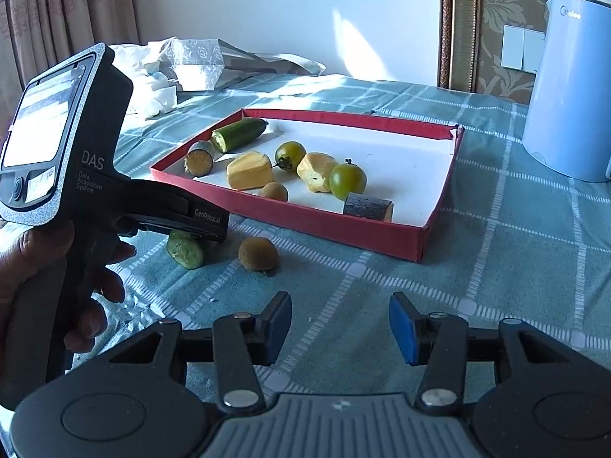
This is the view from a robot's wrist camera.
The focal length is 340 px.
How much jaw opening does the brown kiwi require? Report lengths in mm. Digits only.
32

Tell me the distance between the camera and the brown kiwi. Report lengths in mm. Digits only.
251

